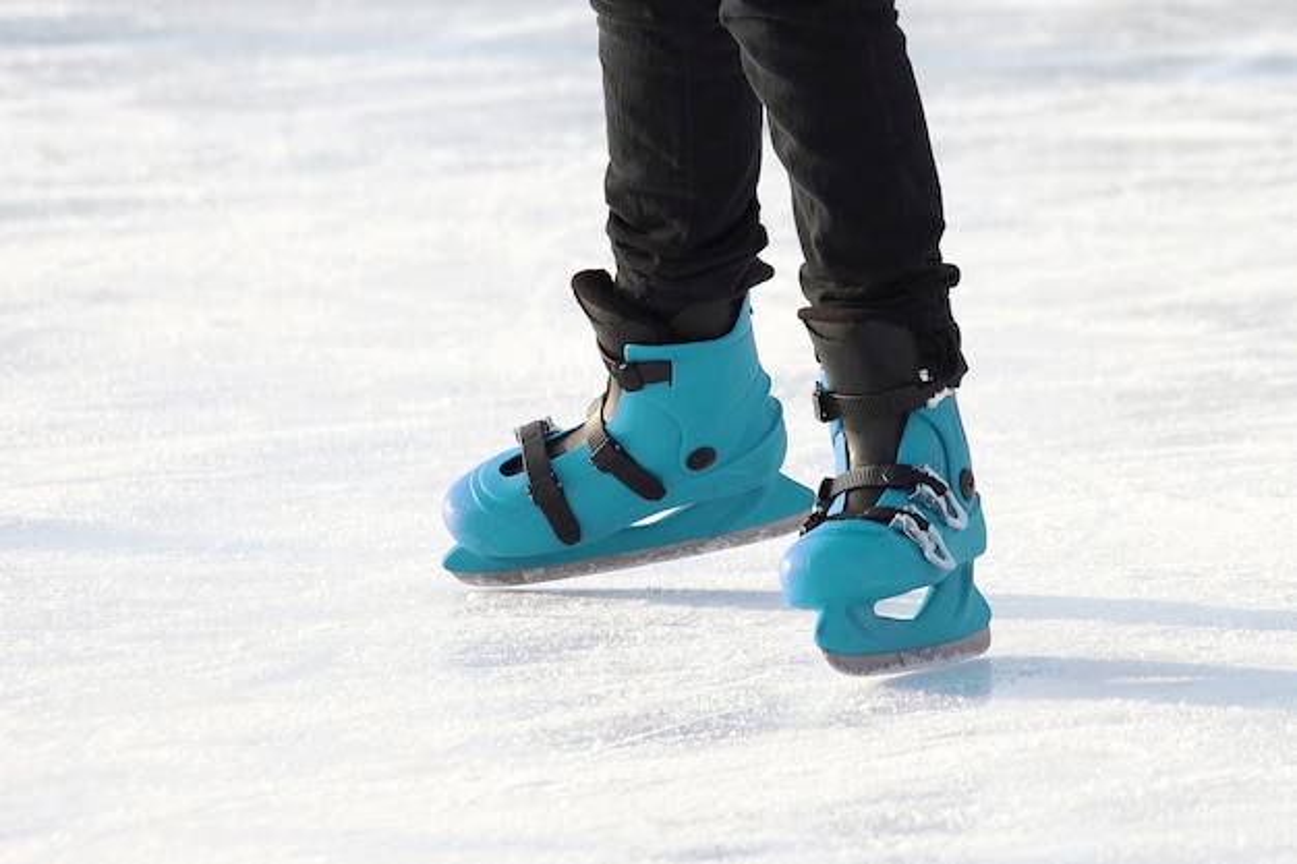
Q: Which one is more in the foreground, pixel [1271, 380] or the skate strap near [885, 479]?
A: skate strap near [885, 479]
Q: Tell me the distance from the viewpoint to the skate blade near [649, 537]. [feet] A rough figure will do.
A: 9
Q: In this picture, how far from the camera is the blue ice skate near [637, 458] in feet? A rough figure will do.
A: 9
Q: Tell me how far into the scene pixel [738, 467] sits, measured from the camera. [feet] A rough figure will do.
A: 9
Q: Guess how far pixel [916, 199] is from the lens. [feet] A rough figure will do.
A: 8
